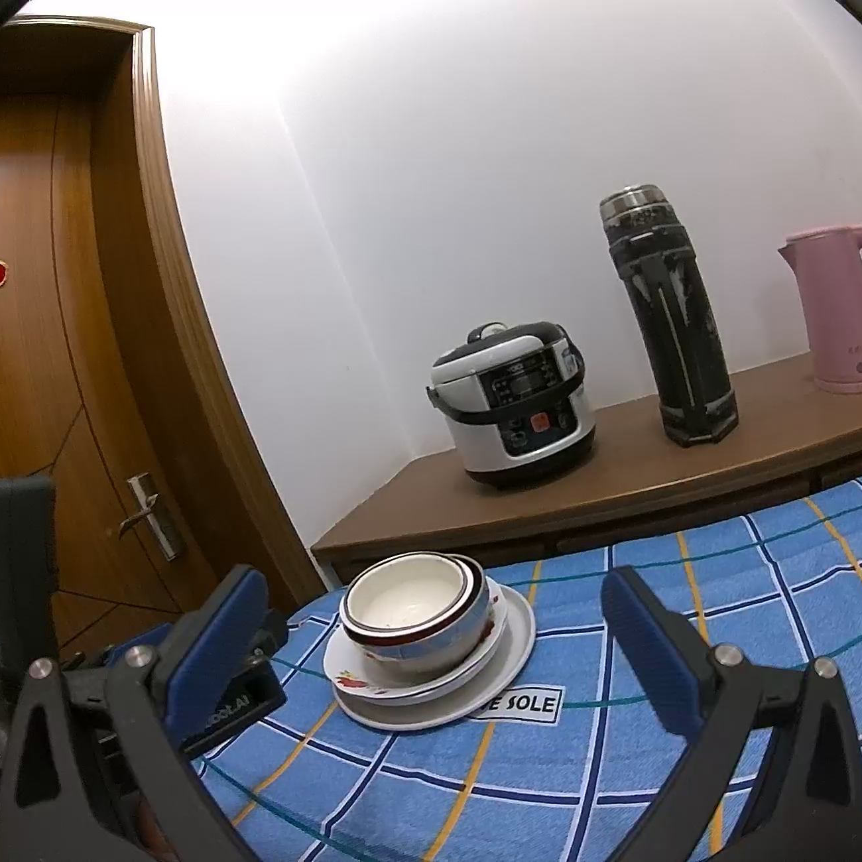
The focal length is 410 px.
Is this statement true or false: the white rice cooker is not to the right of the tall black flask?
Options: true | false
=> true
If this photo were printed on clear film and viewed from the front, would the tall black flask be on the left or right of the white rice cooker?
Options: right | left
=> right
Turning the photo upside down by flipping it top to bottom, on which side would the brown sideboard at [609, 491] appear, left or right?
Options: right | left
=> right
